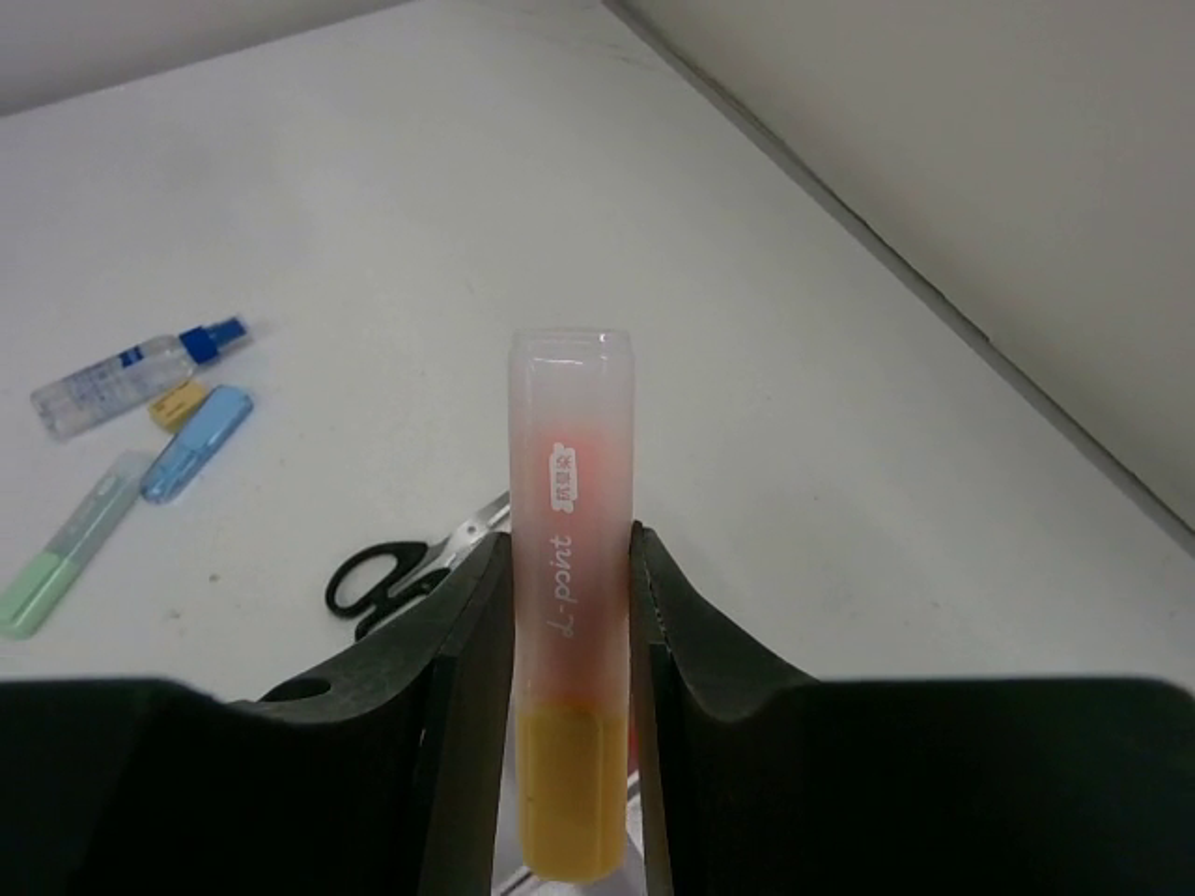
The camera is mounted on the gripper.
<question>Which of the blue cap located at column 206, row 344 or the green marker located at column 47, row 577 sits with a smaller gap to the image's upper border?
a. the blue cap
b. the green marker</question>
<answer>a.</answer>
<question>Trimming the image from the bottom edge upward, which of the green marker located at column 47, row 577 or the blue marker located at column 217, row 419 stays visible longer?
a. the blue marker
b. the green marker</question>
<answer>a.</answer>
